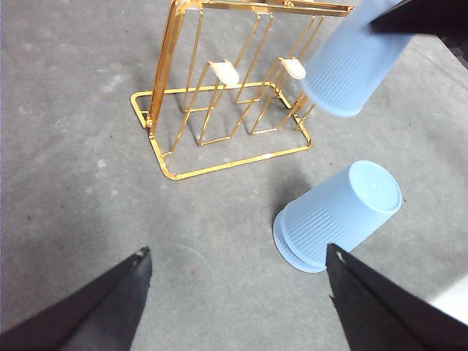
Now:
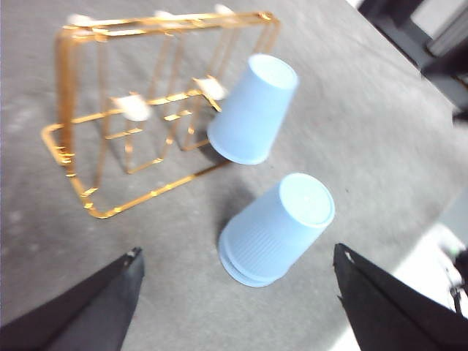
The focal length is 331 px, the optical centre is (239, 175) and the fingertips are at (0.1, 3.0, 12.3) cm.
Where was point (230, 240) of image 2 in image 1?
[287, 220]
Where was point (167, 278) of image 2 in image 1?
[224, 245]
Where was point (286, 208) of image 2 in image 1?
[354, 190]
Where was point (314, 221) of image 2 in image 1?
[381, 207]
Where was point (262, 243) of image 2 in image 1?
[323, 225]
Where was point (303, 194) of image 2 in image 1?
[371, 180]
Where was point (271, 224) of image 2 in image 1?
[336, 206]
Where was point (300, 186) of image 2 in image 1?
[369, 172]
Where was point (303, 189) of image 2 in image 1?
[371, 175]
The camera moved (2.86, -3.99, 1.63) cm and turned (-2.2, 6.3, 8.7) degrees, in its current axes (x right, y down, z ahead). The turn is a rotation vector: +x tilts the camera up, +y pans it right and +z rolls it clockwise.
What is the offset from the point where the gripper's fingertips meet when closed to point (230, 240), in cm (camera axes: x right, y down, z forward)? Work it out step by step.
Match in image 1: (287, 220)
Lens distortion: small
Without the rotation = (287, 220) rotated by (2.2, -6.3, -8.7) degrees = (255, 202)
Disparity in y = 202 - 240 = -38 px
Pixels from centre = 202 - 175 = 27 px
Depth = (focal length * move down - pixels from centre * move ahead) / disparity = (331 * (-3.99) - 27 * 1.63) / (-38) = (-1320.69 - 44.01) / (-38) = -1364.7 / (-38) = 35.9 cm
Right of the camera = (x - centre x) * depth / focal length = (230 - 239) * 35.9 / 331 = -1.0 cm
Down from the camera = (y - centre y) * depth / focal length = (240 - 175) * 35.9 / 331 = 7.0 cm
From the fingertips = (right, down, depth) - fingertips = (-1.0, 7.0, 35.9) - (0.1, 3.0, 12.3) = (-1.1, 4.0, 23.6) cm
Would closing now pinch that exact spot? no
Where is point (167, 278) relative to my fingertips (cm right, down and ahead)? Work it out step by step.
Match in image 1: (224, 245)
Lens distortion: small
Without the rotation = (224, 245) rotated by (2.2, -6.3, -8.7) degrees = (197, 237)
Disparity in y = 237 - 278 = -41 px
Pixels from centre = 237 - 175 = 62 px
Depth = (focal length * move down - pixels from centre * move ahead) / disparity = (331 * (-3.99) - 62 * 1.63) / (-41) = (-1320.69 - 101.06) / (-41) = -1421.75 / (-41) = 34.7 cm
Right of the camera = (x - centre x) * depth / focal length = (167 - 239) * 34.7 / 331 = -7.5 cm
Down from the camera = (y - centre y) * depth / focal length = (278 - 175) * 34.7 / 331 = 10.8 cm
From the fingertips = (right, down, depth) - fingertips = (-7.5, 10.8, 34.7) - (0.1, 3.0, 12.3) = (-7.6, 7.8, 22.4) cm
Would closing now pinch that exact spot? no
